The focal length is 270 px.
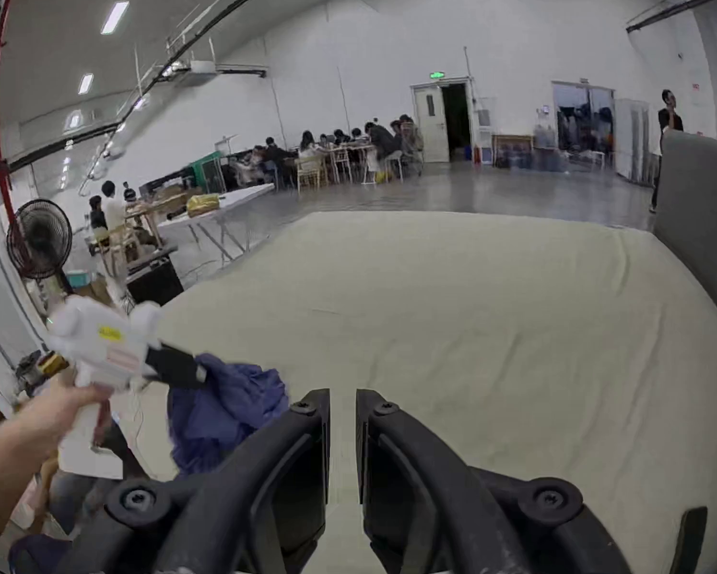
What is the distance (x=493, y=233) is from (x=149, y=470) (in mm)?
1289

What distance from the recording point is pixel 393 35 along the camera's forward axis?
4.780 metres

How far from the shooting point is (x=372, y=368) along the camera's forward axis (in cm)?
53.9

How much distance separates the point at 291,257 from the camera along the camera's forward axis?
109.7 centimetres

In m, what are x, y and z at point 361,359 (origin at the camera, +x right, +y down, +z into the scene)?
(0.007, 0.154, 0.566)

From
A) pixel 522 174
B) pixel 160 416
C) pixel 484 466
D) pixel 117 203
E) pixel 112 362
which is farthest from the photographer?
pixel 522 174

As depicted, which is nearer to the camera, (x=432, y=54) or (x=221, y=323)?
(x=221, y=323)

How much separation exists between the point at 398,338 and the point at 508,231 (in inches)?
29.44

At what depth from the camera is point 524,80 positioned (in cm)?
420.9

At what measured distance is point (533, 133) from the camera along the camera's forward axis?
471.8 centimetres

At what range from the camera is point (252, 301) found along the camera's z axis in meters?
0.837

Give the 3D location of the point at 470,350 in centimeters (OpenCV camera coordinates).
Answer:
(23.4, 13.3, 53.1)

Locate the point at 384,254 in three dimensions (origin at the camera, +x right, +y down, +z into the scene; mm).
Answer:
(95, -118, 988)

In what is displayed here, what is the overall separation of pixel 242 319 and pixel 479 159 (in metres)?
6.601

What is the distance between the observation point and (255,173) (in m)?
6.111

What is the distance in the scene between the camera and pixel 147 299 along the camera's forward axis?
4.965 ft

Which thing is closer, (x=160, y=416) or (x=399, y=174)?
(x=160, y=416)

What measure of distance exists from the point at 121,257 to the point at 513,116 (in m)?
7.950

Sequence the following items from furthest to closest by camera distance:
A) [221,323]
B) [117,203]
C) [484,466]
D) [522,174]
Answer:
[522,174] → [117,203] → [221,323] → [484,466]

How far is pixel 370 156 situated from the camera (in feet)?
15.006

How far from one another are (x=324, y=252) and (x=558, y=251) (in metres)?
0.898

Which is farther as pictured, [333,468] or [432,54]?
[432,54]

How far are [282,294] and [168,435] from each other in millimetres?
538
